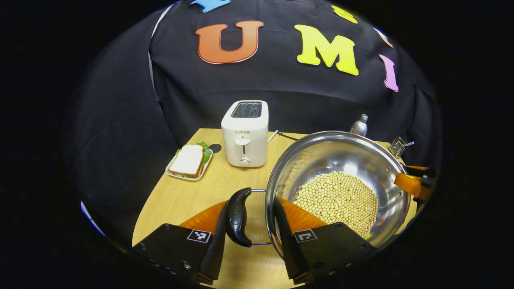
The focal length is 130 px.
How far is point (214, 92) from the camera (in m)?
0.532
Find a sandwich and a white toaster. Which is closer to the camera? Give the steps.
Sandwich: at (193, 155), depth ≈ 37.1 cm
White toaster: at (245, 119), depth ≈ 32.1 cm
Comparison: 32.1 < 37.1
Closer to the camera: white toaster
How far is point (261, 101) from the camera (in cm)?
44.9
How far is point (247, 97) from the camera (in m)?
0.557
